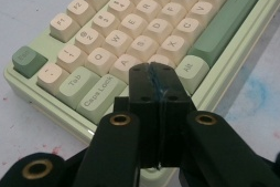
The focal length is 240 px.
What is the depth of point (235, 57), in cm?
15.4
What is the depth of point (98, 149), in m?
0.066
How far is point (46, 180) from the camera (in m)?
0.059
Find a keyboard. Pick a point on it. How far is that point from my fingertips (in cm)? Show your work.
Where the fingertips would meet: pixel (147, 89), depth ~ 10.8 cm
Keyboard: pixel (140, 28), depth ~ 17.3 cm
Ahead = object depth - fingertip depth = 17.3 - 10.8 = 6.5 cm
Right of the fingertips ~ -0.2 cm
Down from the fingertips ~ -4.7 cm
Straight-line distance = sqrt(ahead**2 + right**2 + down**2) = sqrt(6.5**2 + (-0.2)**2 + (-4.7)**2) = 8.0 cm
